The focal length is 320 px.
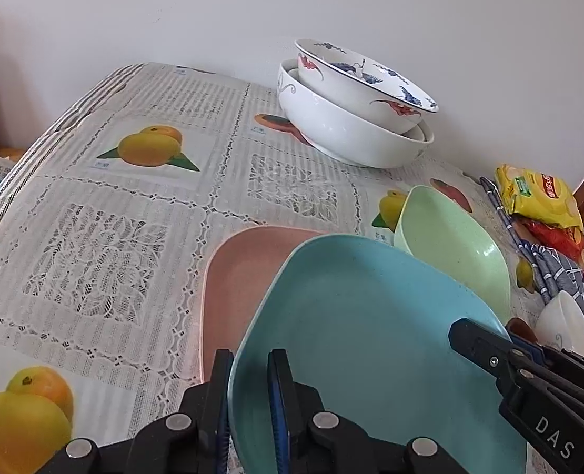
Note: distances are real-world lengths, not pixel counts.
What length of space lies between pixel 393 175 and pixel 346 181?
93 mm

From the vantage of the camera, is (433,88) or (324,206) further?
(433,88)

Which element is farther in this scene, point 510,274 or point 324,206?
point 510,274

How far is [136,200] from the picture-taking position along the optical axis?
212 millimetres

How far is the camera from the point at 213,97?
1.189 ft

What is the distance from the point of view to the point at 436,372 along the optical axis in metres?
0.15

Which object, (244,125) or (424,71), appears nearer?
(244,125)

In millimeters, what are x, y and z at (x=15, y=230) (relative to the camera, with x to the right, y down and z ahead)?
(-182, -11, 158)

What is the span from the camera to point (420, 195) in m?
0.32

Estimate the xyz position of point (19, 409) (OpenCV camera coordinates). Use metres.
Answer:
(-0.129, 0.080, 0.097)

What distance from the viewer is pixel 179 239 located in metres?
0.20

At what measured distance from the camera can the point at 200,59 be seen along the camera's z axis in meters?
0.41

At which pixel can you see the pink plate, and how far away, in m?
[237, 280], 0.180 m

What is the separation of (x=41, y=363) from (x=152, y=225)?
0.378 ft

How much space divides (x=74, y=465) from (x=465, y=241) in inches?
14.86

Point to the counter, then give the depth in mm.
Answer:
(86, 248), 173 mm

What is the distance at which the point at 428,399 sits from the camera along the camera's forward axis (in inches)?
5.34

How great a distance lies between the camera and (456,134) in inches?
19.88

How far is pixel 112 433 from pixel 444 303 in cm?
18.2
